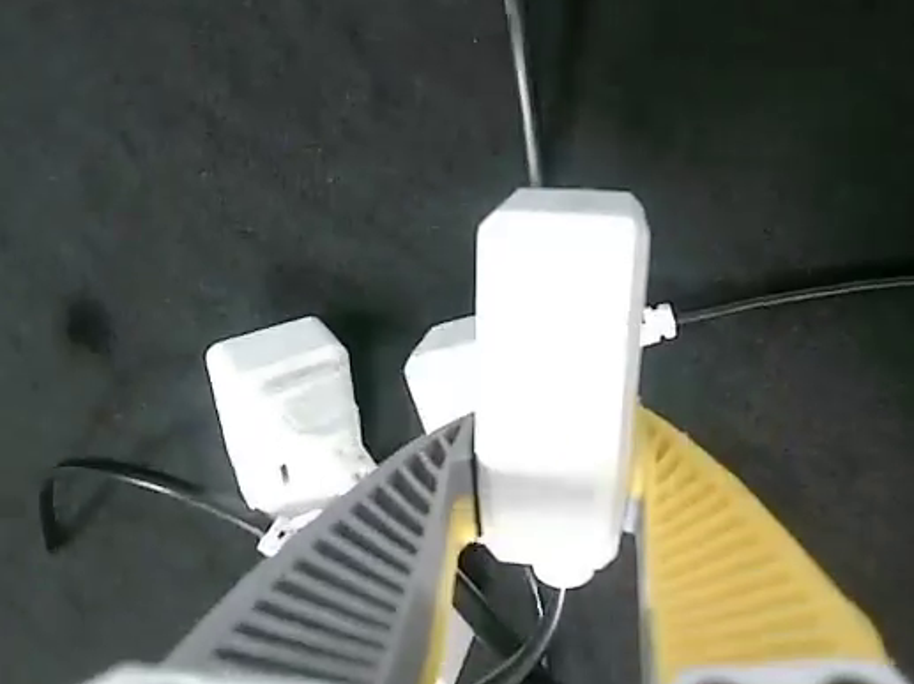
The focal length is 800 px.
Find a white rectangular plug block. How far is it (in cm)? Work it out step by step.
Position in the image: (557, 368)
Edges: (476, 387), (637, 389)
Apparent size = √((637 − 476)² + (389 − 387)²) = 161 px
Real size ≈ 2.4 cm
Distance from the camera = focal length × real size ÷ apparent size = 800 × 2.4 ÷ 161 = 11.9 cm
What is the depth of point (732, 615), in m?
0.090
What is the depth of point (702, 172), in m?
0.187
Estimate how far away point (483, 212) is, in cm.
20.1
